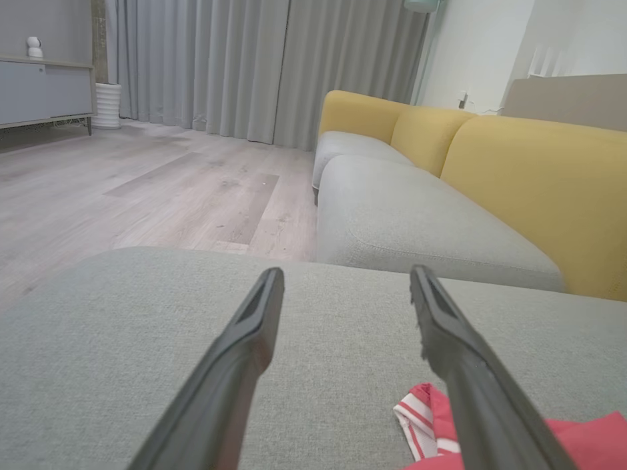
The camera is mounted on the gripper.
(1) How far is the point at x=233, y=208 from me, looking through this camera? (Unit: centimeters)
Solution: It's about 170.5 cm away.
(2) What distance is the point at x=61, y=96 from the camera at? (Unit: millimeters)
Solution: It's roughly 2280 mm from the lens.
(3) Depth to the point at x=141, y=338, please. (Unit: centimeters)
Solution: Roughly 29.9 cm.
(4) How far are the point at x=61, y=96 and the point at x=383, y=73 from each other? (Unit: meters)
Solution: Around 2.867 m, point to point.
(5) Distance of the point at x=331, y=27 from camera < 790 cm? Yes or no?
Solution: yes
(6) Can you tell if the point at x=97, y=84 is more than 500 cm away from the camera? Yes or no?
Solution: no
